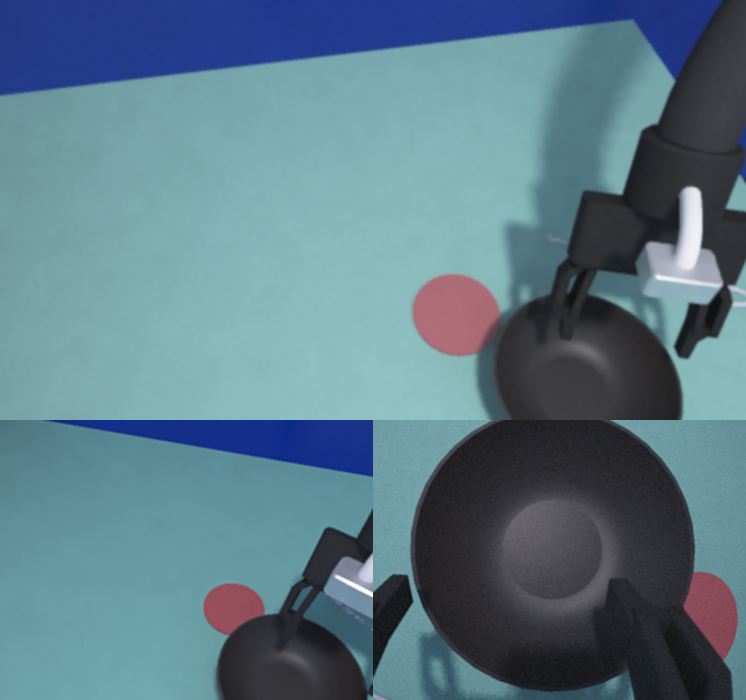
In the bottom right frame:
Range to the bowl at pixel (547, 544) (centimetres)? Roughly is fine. Approx. 19 cm
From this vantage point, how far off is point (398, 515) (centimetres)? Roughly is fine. Approx. 19 cm
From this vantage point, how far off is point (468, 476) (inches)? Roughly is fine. Approx. 6 in
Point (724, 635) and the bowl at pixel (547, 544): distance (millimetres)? Approx. 170 mm
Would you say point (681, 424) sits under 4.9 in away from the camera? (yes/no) No
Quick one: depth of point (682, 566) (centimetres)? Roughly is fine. Approx. 16 cm
